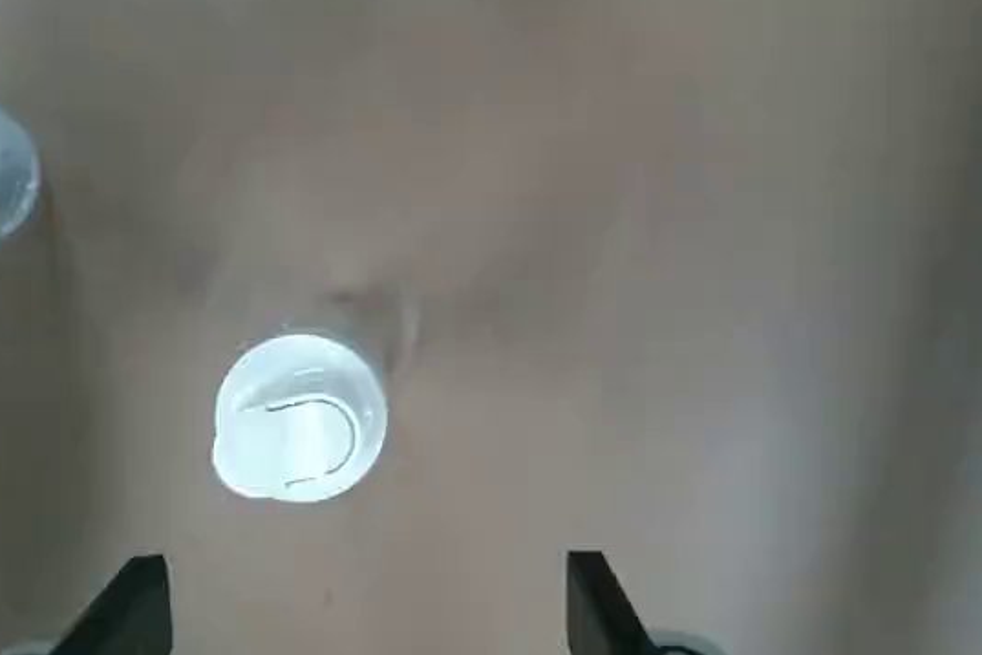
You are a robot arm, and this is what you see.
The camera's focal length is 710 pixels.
The lateral and vertical move bringing the gripper in line with the white cap at column 300, row 419 is 2.6 cm to the left and 1.4 cm up.
The along-axis distance from the fingertips to the white cap at column 300, row 419 works out to 6.4 cm.
